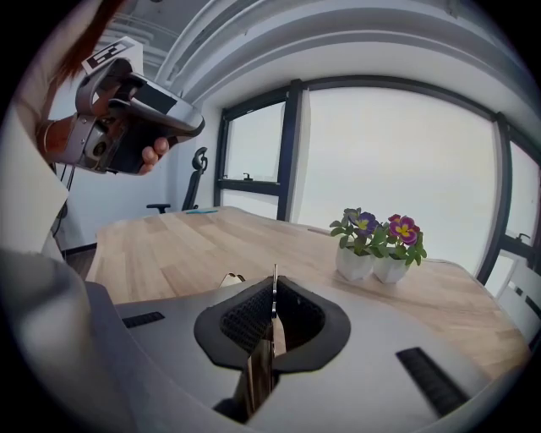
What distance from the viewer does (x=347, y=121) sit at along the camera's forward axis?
2.260 ft

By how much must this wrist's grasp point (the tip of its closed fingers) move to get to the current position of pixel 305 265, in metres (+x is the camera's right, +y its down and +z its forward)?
(0.082, 0.069, 0.185)

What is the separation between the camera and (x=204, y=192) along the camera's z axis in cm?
130.6

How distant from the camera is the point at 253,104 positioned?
0.99m

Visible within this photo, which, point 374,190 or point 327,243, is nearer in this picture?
point 327,243

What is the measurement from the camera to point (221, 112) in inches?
46.26

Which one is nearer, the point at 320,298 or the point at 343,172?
the point at 320,298

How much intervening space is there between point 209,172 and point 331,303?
1.53 m

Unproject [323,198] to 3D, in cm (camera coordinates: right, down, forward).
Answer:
(35.1, -11.6, 87.7)

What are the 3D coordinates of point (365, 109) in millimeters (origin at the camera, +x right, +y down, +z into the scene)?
(613, -707, 597)

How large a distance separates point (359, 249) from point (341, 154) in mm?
785

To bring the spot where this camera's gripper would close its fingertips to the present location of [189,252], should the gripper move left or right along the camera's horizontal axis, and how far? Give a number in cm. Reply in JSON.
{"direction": "left", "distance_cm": 20.8}

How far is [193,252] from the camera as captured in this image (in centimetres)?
28.5

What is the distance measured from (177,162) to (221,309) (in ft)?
6.64

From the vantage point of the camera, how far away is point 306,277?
0.803ft

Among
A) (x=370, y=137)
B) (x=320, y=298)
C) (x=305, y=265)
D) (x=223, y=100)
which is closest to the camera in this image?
(x=320, y=298)

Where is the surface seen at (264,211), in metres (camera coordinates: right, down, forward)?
(-0.092, -0.024, 1.133)

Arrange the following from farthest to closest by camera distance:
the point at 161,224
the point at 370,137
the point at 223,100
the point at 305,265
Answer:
the point at 223,100 > the point at 370,137 > the point at 161,224 > the point at 305,265

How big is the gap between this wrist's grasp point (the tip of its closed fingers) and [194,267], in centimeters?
21.3

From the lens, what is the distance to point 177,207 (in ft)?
5.06

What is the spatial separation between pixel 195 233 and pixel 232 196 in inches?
39.95

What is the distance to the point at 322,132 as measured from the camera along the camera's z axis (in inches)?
31.45

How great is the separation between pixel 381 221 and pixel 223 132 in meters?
1.69

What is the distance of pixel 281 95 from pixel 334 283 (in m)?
1.28

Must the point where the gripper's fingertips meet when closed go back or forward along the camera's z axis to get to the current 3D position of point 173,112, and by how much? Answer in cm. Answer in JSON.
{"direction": "back", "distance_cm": 2.3}

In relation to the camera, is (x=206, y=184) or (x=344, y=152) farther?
(x=206, y=184)

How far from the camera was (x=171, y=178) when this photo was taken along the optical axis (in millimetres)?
1418
